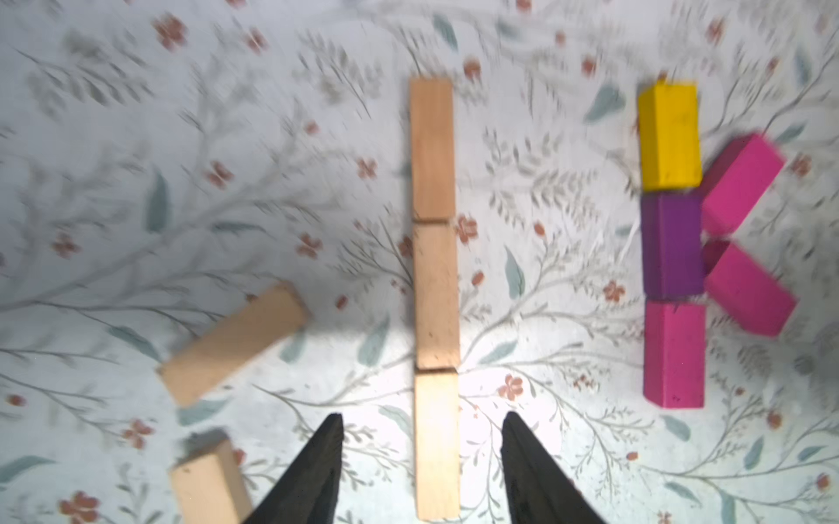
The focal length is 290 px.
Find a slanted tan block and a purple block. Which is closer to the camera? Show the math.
Slanted tan block: at (275, 315), depth: about 15.5 cm
Purple block: at (671, 228), depth: about 17.7 cm
Depths: 15.5 < 17.7
Closer to the camera: slanted tan block
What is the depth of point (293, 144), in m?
0.170
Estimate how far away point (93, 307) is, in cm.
15.9
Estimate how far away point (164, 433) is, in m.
0.162
